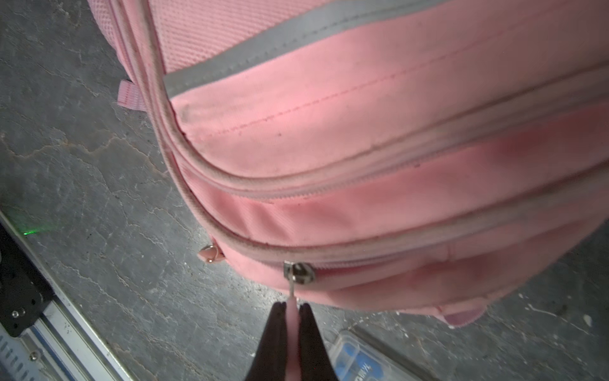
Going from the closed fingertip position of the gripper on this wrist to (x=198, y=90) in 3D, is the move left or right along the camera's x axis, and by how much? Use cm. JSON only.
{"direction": "left", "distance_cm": 4.0}

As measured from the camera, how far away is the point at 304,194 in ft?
0.294

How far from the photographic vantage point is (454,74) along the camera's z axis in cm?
7.6

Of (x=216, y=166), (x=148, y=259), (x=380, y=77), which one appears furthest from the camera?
(x=148, y=259)

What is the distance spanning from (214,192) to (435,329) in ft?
0.734

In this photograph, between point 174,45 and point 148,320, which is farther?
point 148,320

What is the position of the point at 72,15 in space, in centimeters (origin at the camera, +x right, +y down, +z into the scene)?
(-25.7, -19.1, 24.8)

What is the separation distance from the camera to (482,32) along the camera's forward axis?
0.074 metres

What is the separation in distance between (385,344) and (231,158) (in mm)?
216

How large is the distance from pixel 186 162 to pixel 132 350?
26.4 centimetres

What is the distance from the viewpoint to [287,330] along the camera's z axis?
7.7cm

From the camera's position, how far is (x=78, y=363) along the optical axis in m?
0.256

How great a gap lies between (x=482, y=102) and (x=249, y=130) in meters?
0.089

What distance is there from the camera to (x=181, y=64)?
0.095m

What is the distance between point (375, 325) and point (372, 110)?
197 mm

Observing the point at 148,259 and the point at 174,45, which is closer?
the point at 174,45

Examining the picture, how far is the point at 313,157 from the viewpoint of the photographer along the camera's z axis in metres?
0.085

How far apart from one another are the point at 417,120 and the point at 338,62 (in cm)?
3.6

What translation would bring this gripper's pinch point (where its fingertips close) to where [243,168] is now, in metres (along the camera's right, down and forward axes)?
(-0.022, -0.060, 0.002)

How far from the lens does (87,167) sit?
0.248m

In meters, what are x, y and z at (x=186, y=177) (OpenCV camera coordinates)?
(-0.054, -0.006, 0.109)

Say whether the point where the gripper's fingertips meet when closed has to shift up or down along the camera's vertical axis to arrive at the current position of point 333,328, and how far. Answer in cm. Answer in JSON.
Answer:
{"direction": "down", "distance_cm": 7.6}

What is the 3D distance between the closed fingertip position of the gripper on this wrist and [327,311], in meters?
0.133

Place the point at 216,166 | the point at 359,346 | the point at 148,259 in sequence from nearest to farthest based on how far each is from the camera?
the point at 216,166 → the point at 359,346 → the point at 148,259

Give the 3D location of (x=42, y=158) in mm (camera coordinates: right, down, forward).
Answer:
(-304, -36, 258)

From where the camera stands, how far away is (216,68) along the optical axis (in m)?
0.089

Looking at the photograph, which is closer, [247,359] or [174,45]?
[174,45]
